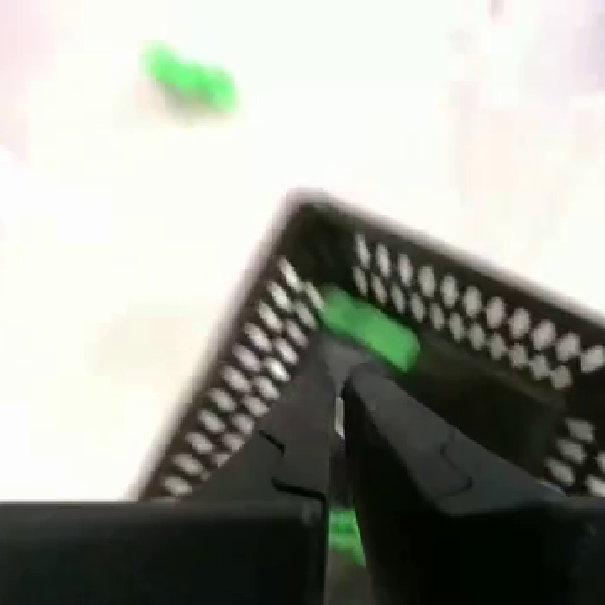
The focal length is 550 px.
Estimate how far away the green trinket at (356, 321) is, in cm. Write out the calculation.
True span ≈ 3.6 cm
Opposite edges: (324, 302), (417, 356)
Span in the image = √((417 − 324)² + (356 − 302)²) = 108 px
Distance = focal length × true span / span in the image = 550 × 3.6 / 108 = 18.3 cm
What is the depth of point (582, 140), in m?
0.194
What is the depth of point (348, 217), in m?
0.149
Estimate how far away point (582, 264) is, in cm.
18.7
